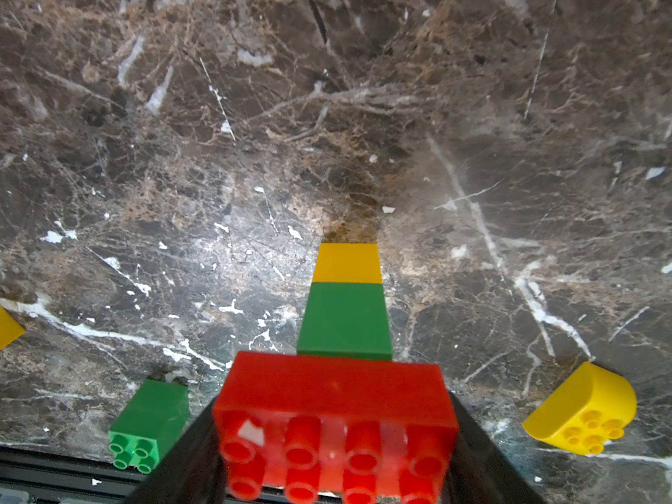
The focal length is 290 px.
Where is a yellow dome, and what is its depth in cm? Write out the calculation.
Position in the image: (582, 411)
Edge pixels: (555, 446), (623, 378)
Apparent size = sqrt((623 - 555)^2 + (446 - 378)^2) = 96 px
Physical size ≈ 5.9 cm
Depth = focal length * physical size / apparent size = 290 * 5.9 / 96 = 17.8 cm
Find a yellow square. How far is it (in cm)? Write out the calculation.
Position in the image: (346, 261)
Edge pixels: (316, 262), (379, 263)
Apparent size = sqrt((379 - 316)^2 + (263 - 262)^2) = 63 px
Physical size ≈ 3.1 cm
Depth = focal length * physical size / apparent size = 290 * 3.1 / 63 = 14.3 cm
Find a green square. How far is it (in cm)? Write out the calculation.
Position in the image: (345, 320)
Edge pixels: (303, 316), (388, 322)
Apparent size = sqrt((388 - 303)^2 + (322 - 316)^2) = 85 px
Physical size ≈ 3.1 cm
Depth = focal length * physical size / apparent size = 290 * 3.1 / 85 = 10.6 cm
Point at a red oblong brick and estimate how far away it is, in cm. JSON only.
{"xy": [335, 416], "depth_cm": 7.4}
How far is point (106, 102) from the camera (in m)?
0.14
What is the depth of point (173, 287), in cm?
18.3
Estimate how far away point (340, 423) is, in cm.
7.4
